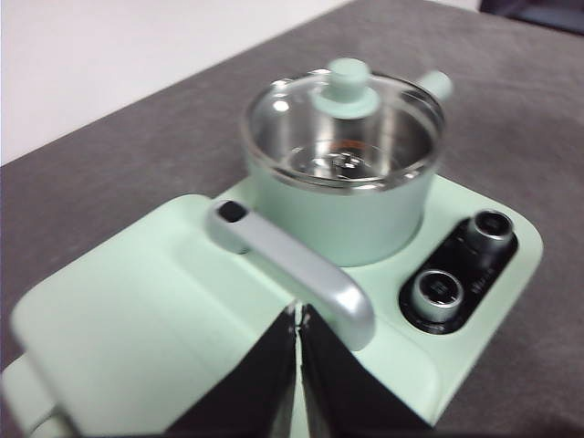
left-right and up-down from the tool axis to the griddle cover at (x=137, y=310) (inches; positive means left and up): [4.3, -3.4]
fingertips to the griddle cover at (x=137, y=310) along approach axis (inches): 5.4
